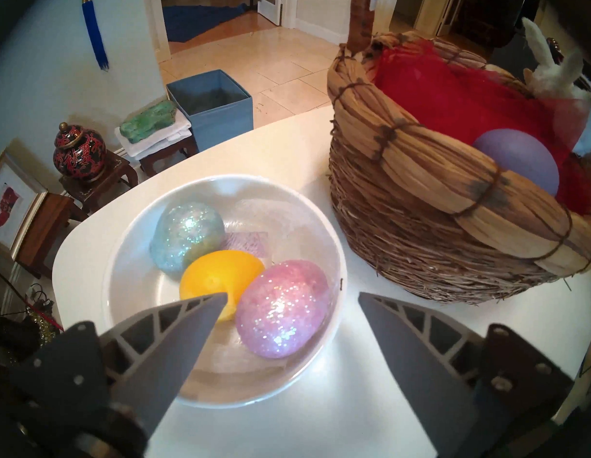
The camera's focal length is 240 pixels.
Please tell me the depth of the blue glitter egg @ (187, 239) as seen from the camera. Roughly is fine.
Answer:
139 millimetres
What's the camera depth reading for the yellow egg @ (222, 276)? Roughly is fine.
Answer:
123 millimetres
So how far away from us is pixel (501, 123) in this picture? Roughly is fine.
Answer:
176 millimetres
